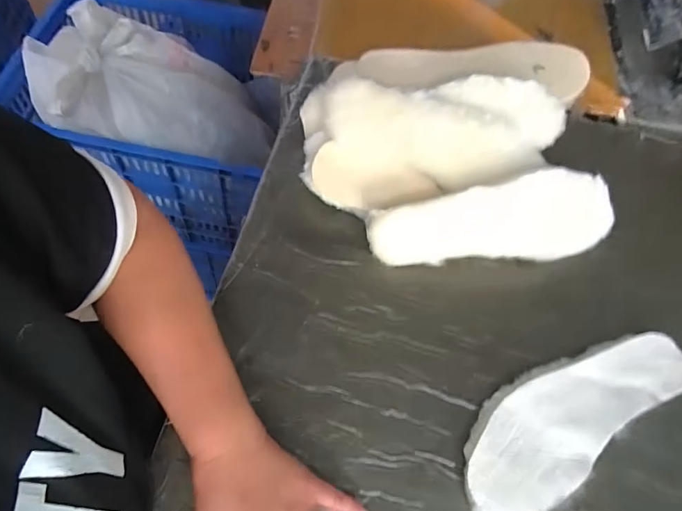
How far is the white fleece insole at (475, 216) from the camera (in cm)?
45.2
